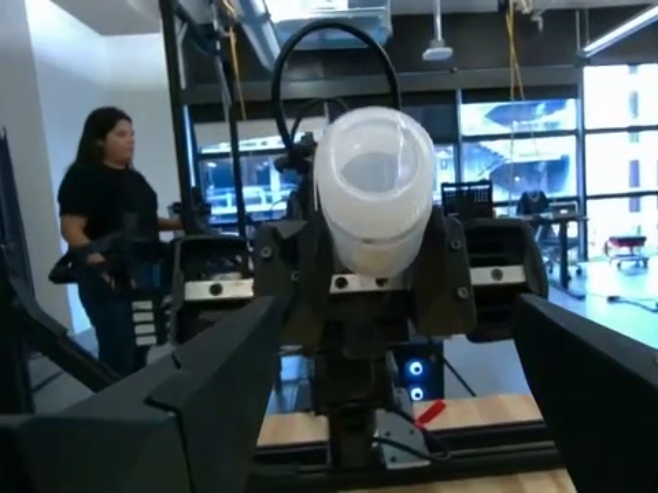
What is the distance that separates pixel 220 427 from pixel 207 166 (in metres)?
3.981

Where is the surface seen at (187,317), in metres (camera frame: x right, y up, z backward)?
(-0.067, -0.034, -0.218)

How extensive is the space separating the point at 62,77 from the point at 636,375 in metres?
4.502

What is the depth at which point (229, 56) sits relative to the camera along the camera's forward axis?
10.690ft

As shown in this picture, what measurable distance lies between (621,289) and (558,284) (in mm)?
595

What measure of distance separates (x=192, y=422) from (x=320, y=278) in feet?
0.366

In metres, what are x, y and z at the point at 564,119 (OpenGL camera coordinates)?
(2.418, 1.305, -4.334)

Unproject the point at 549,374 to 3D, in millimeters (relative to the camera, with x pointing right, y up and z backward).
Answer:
(46, -27, -89)

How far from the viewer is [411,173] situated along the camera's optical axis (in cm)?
10.9

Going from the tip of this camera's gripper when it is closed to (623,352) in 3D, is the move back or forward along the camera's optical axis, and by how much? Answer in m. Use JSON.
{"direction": "back", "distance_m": 0.037}

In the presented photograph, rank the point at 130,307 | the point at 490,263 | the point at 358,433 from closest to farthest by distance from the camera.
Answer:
the point at 490,263, the point at 358,433, the point at 130,307

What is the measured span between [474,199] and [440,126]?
84.9 cm

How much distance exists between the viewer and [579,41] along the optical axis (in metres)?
4.179

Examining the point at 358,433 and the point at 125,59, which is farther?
the point at 125,59

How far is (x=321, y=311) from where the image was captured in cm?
17.9

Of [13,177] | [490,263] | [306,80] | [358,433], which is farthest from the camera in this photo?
[306,80]

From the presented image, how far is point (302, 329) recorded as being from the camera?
184 millimetres

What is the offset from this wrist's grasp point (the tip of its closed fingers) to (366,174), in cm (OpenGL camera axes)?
(-1.0, 3.5, -0.4)

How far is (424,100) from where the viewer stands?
172.46 inches

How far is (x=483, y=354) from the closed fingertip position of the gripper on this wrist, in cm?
321.7

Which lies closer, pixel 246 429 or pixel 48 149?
pixel 246 429

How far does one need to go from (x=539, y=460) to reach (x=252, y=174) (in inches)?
135.21

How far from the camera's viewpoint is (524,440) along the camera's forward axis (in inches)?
20.58

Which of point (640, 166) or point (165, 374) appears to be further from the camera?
point (640, 166)

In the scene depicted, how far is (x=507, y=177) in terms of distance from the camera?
4443 mm

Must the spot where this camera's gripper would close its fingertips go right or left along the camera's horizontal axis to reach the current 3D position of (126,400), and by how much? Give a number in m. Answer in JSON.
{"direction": "left", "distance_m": 0.046}

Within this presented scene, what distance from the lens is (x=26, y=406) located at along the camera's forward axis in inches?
19.89
